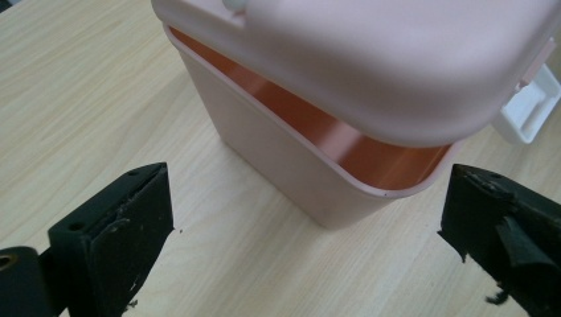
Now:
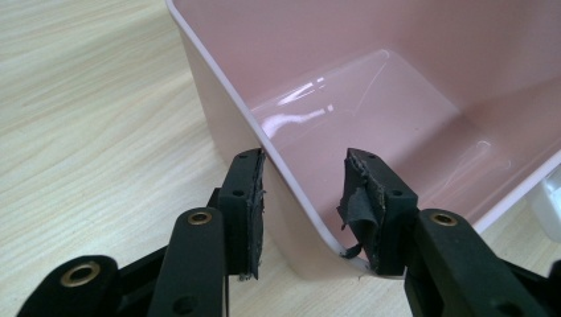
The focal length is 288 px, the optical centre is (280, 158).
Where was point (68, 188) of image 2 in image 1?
hidden
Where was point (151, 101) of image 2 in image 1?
[154, 109]
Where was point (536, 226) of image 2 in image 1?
[507, 143]
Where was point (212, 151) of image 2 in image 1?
[219, 143]
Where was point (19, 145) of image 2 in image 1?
[51, 175]
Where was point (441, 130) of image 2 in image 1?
hidden
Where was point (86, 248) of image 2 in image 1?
hidden
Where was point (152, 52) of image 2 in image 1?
[141, 63]
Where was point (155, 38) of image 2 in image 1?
[140, 50]
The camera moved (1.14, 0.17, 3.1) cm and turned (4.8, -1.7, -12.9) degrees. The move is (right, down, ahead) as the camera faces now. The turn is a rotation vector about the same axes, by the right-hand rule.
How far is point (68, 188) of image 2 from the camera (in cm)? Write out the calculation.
Match in image 1: hidden, so can't triangulate
Depth by eye ≈ 21.1 cm
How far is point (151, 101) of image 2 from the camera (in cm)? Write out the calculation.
Match in image 1: (154, 109)
Lens distortion: small
With the camera's turn undone = (154, 109) rotated by (-4.8, 1.7, 12.9) degrees = (177, 109)
Disparity in x = 177 - 151 = 26 px
Pixels from centre = 177 - 280 = -103 px
Depth = (focal length · move right - pixels from centre · move ahead) / disparity = (288 · 1.14 - (-103) · 3.1) / 26 = (328.32 - (-319.3)) / 26 = 647.62 / 26 = 24.9 cm
